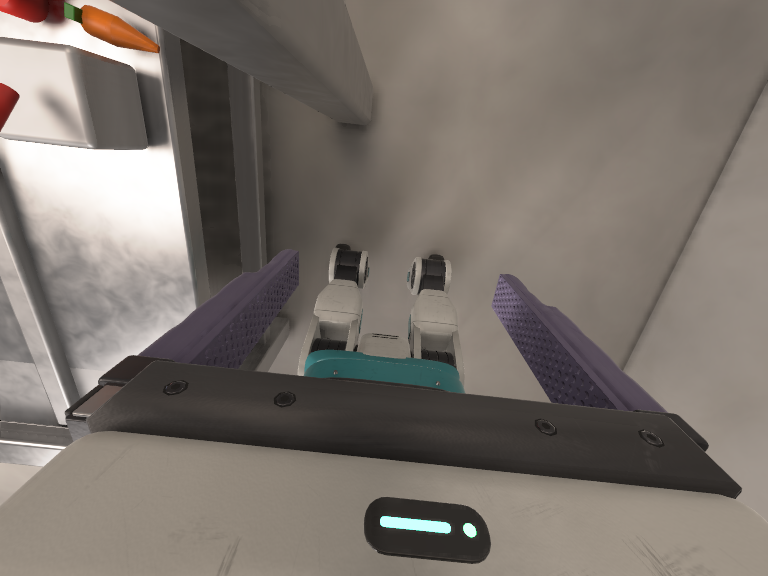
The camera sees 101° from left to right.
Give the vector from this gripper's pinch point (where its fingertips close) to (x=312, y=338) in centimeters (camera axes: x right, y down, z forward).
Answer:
(-17.9, 12.6, 54.6)

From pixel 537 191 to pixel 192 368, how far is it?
1.451 m

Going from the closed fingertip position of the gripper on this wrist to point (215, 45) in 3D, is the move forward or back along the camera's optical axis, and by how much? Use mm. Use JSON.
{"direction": "forward", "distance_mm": 122}

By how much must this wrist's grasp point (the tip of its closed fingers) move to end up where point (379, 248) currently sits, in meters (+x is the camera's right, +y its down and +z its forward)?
(-0.029, -0.170, 1.202)

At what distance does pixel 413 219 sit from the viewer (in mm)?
1355

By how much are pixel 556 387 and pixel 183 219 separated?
763 mm

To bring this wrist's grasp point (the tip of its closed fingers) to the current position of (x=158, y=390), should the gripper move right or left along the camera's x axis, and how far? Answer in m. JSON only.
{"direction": "left", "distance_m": 0.058}

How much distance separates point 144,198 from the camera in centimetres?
66.1

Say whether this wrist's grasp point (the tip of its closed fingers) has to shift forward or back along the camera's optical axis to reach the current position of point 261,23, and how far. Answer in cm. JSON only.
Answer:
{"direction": "forward", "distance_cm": 4.7}

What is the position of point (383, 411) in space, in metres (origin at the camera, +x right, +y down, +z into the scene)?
(0.000, 0.027, 0.070)

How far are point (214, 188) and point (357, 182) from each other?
60.3 cm

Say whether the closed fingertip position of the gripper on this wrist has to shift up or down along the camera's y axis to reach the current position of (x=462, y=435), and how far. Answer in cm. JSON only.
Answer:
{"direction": "down", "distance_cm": 3.7}

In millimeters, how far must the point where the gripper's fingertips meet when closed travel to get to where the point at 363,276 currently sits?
744

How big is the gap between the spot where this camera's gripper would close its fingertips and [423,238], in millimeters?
1208

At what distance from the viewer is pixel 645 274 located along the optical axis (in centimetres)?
141.8

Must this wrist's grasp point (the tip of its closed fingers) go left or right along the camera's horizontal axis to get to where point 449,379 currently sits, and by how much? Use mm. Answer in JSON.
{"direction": "right", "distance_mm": 95}

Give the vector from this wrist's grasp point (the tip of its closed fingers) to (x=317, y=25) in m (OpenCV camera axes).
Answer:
(-0.085, -0.295, 0.156)

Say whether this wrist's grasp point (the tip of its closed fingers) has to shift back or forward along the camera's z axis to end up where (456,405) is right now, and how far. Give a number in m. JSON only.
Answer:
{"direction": "back", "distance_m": 0.134}

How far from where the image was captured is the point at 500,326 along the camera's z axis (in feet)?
5.069

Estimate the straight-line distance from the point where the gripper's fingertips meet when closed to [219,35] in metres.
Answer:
0.293
